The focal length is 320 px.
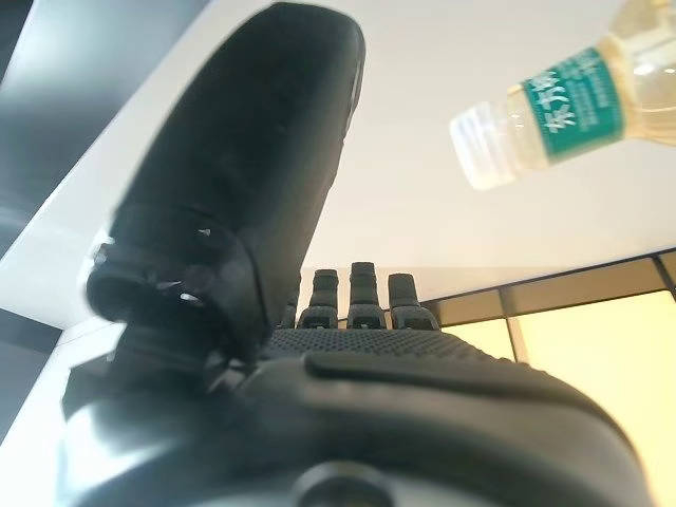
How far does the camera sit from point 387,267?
1.913 ft

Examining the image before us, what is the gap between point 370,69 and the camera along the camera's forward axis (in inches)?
12.12

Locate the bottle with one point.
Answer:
(570, 90)
